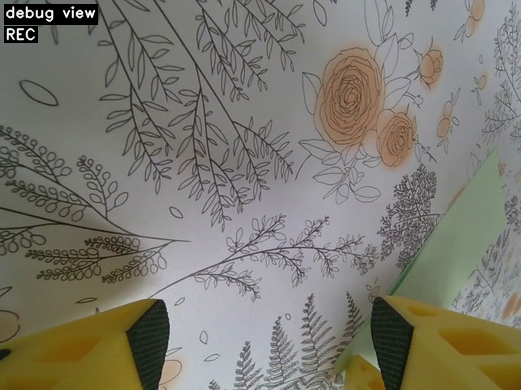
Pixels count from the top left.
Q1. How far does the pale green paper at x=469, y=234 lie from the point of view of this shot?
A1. 246 mm

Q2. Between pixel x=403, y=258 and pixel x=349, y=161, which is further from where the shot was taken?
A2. pixel x=403, y=258

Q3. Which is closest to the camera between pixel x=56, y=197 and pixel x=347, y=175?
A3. pixel x=56, y=197

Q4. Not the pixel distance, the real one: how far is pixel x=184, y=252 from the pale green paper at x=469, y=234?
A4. 234 mm

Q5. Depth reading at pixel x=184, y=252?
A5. 107 mm

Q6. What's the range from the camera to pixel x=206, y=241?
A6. 111 mm

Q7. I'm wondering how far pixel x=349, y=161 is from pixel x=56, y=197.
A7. 111 mm

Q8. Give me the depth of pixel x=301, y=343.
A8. 161 mm

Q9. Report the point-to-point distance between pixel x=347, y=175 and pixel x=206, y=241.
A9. 71 mm

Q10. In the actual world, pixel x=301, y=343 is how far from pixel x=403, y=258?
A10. 84 mm

